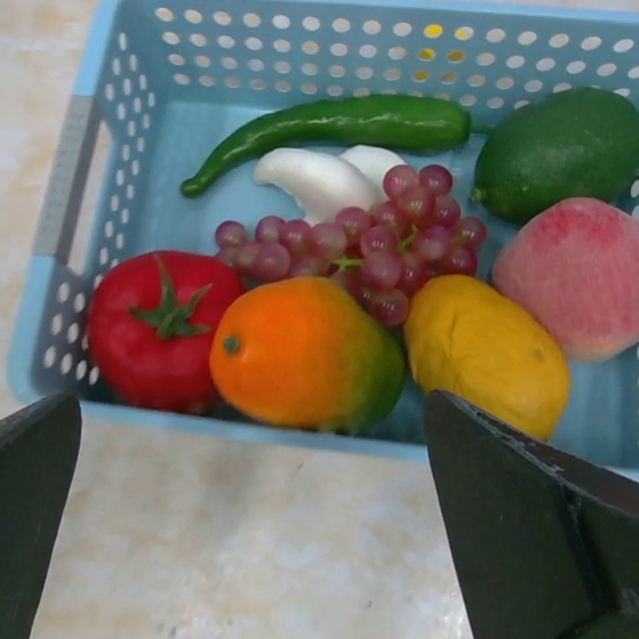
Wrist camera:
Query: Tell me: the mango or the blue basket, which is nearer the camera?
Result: The mango
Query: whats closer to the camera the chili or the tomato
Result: The tomato
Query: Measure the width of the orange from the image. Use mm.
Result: Approximately 59 mm
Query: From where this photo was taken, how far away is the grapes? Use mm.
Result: Approximately 281 mm
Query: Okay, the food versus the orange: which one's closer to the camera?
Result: The orange
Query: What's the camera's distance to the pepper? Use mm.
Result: Approximately 313 mm
